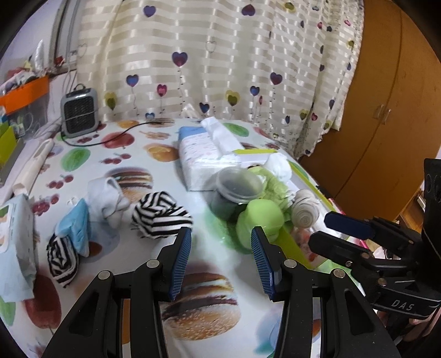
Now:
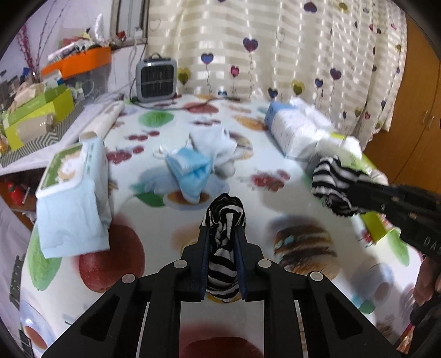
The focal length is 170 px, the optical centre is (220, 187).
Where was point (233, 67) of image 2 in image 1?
[159, 85]
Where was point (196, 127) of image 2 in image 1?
[105, 166]
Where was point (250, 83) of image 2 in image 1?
[181, 99]
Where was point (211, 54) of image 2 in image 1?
[136, 76]
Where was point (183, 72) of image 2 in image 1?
[111, 97]
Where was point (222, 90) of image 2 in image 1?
[149, 112]
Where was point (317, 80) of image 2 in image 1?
[253, 88]
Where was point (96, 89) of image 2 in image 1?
[35, 122]
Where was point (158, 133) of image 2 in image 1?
[72, 177]
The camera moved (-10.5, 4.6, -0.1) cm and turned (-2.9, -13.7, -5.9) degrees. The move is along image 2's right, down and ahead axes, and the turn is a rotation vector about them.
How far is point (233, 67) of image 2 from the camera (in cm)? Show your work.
Match in image 1: (159, 85)
Lens distortion: too large to triangulate
Depth by eye ~ 53.5 cm
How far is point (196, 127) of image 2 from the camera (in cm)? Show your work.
Match in image 1: (105, 166)
Lens distortion: too large to triangulate
Depth by eye ~ 33.4 cm
